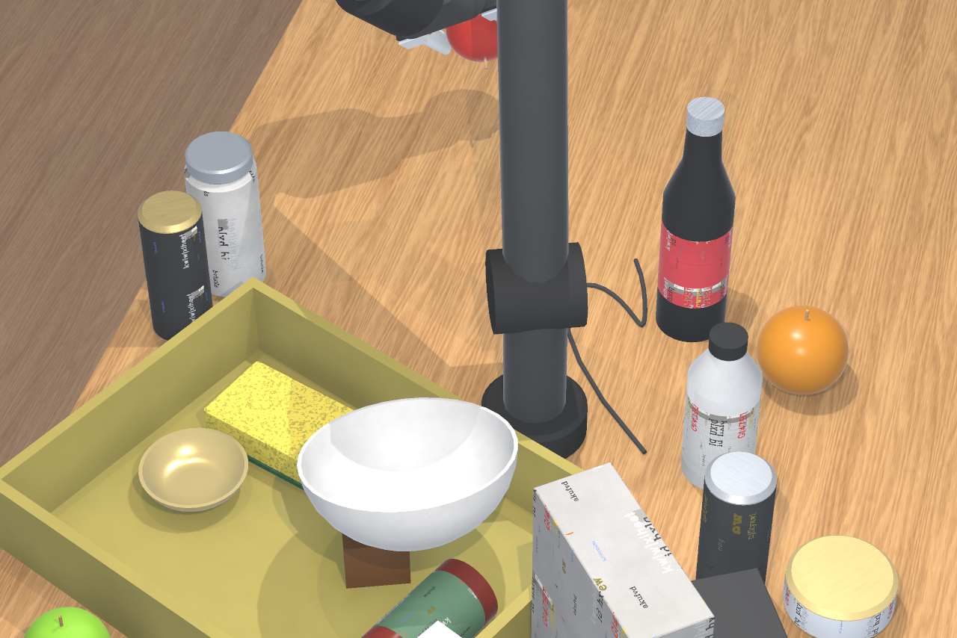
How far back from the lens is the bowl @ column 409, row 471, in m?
It's roughly 1.85m from the lens.
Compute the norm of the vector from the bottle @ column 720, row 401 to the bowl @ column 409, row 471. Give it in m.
Just about 0.25m.
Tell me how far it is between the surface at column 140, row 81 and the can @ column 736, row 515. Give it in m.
About 1.92m apart.
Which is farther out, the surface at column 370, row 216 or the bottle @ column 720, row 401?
I'd go with the surface at column 370, row 216.
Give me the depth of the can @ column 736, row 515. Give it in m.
It's 1.73m away.
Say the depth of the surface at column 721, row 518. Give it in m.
1.74m or so.
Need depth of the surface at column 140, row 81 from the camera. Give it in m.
It's about 3.46m away.
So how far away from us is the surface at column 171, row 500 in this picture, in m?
That's 1.90m.
